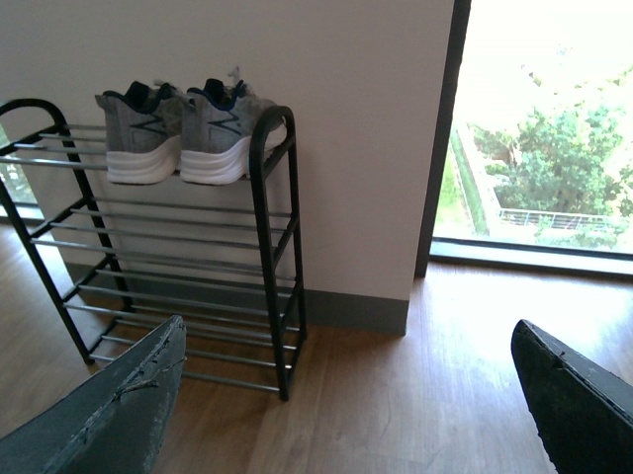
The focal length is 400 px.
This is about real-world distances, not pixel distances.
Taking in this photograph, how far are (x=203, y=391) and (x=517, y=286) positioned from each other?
2.855 ft

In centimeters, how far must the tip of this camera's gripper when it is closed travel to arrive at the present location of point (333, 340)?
86.2

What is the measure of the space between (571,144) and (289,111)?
2.666 ft

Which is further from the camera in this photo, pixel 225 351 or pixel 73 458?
pixel 225 351

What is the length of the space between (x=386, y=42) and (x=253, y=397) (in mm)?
698

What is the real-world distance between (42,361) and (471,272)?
45.16 inches

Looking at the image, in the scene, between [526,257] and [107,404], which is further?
[526,257]

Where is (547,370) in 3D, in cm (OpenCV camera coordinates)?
(5.0, 2.8, 8.5)

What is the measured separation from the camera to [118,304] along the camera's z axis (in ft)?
3.42

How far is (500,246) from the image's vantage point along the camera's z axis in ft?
3.96

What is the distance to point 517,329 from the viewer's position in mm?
98

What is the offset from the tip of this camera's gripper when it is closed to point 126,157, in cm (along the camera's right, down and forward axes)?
(-25.9, -13.4, 41.6)

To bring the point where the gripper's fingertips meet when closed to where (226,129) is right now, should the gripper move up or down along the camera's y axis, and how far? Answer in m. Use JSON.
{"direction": "up", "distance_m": 0.166}

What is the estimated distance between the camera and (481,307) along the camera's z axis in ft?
3.36

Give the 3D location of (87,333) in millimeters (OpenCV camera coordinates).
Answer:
(-572, 230, 976)

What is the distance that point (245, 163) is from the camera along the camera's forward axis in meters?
0.54

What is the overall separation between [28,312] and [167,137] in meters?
0.86

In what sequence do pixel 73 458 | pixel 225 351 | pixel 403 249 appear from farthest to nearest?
pixel 225 351, pixel 403 249, pixel 73 458

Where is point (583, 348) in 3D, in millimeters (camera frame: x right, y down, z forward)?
(615, 247, 901)

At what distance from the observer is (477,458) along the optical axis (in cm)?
69.7

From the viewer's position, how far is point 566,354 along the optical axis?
3.28 inches

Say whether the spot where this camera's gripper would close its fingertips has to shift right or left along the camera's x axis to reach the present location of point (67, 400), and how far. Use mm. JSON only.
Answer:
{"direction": "left", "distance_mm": 52}

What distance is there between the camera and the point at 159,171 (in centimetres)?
54.2

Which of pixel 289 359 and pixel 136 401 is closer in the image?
pixel 136 401

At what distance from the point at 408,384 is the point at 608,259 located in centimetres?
78.6

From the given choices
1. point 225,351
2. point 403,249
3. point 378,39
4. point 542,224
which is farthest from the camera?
point 542,224

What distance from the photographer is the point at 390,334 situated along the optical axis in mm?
946
